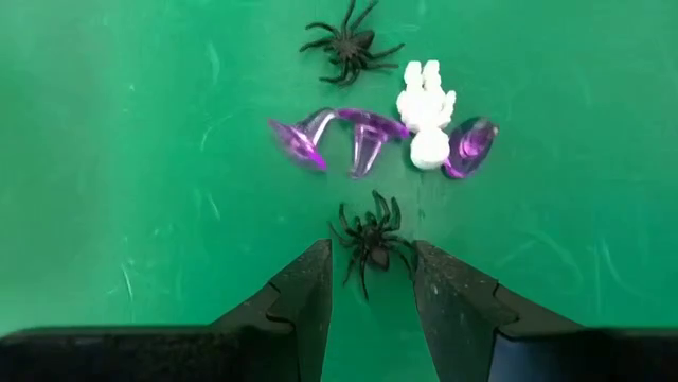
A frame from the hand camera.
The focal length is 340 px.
Along the camera's axes (x right, y down, z forward), how many millimetres is the tiny purple trinket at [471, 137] from the gripper's fingertips in x, in y, and in z? Make each value positive if it lies on that axis's positive side of the fingertips.
34, -38, 6

Relative to the point where the closed fingertips meet, find the position of the spider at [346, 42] along the camera axes x right, y down, z forward. Give the answer in millimetres.
-8, -72, 11

